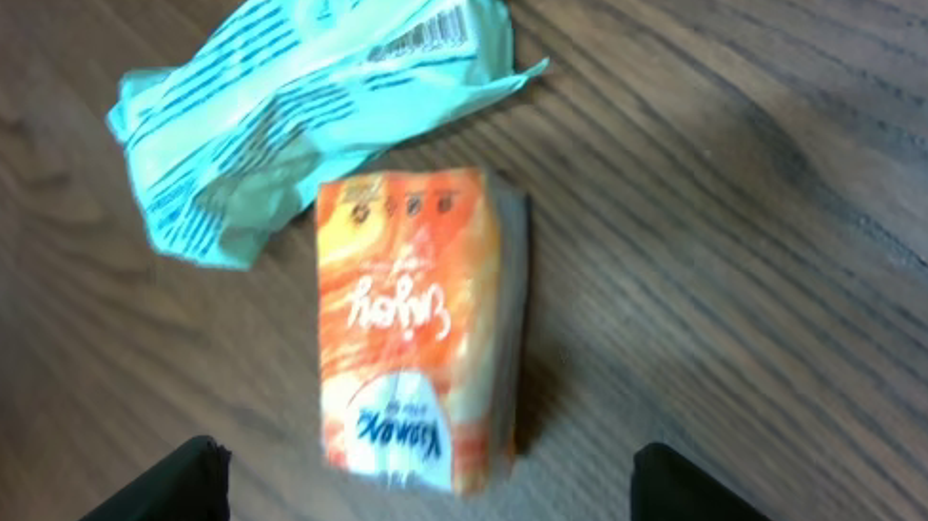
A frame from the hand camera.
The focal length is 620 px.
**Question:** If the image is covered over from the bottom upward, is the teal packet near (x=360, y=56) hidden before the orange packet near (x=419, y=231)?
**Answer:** no

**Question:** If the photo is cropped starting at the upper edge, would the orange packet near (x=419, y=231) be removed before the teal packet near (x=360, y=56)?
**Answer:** no

